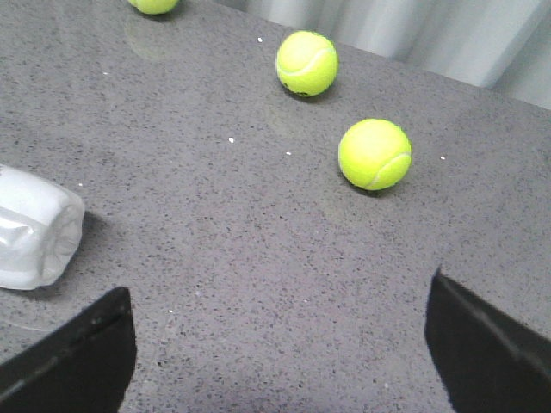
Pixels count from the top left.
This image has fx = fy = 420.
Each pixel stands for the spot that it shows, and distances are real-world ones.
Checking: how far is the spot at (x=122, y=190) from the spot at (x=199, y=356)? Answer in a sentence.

The Euclidean distance from the spot at (x=122, y=190) to the spot at (x=199, y=356) measures 15.3 cm.

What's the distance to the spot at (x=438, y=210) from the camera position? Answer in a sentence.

The distance from the camera to the spot at (x=438, y=210) is 42.2 cm.

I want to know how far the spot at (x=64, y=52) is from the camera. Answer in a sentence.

The spot at (x=64, y=52) sits 44.6 cm from the camera.

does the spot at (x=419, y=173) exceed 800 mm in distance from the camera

no

